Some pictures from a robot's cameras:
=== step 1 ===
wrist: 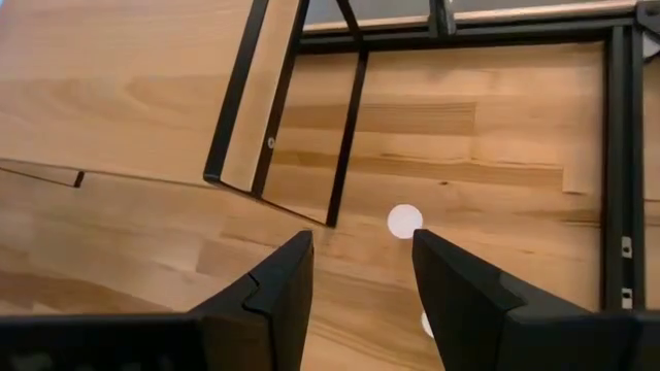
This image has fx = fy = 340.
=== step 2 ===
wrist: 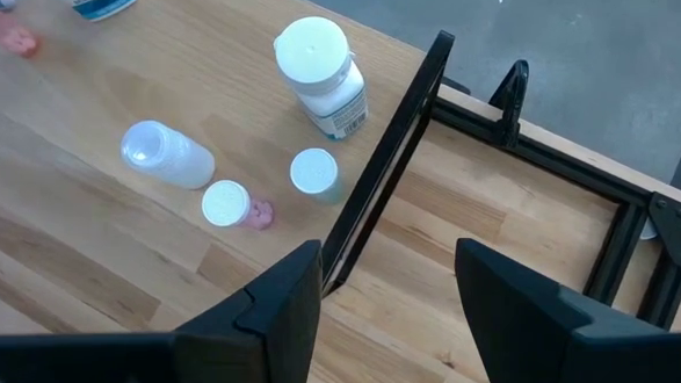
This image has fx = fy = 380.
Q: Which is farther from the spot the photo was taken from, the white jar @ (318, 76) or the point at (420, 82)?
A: The point at (420, 82).
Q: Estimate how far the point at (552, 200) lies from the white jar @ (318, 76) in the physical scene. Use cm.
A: ~31.8 cm.
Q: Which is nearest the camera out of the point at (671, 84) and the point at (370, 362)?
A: The point at (370, 362).
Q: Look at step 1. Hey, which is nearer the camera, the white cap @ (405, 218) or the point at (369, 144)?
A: The white cap @ (405, 218).
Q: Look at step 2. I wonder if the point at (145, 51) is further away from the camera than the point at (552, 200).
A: No.
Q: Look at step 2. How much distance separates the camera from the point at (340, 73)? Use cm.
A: ~20.2 cm.
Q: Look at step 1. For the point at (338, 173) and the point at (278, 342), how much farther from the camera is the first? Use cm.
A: ~28.8 cm.
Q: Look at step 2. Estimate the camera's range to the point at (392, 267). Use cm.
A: ~41.0 cm.
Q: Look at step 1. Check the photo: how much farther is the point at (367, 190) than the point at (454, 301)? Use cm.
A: ~26.2 cm.
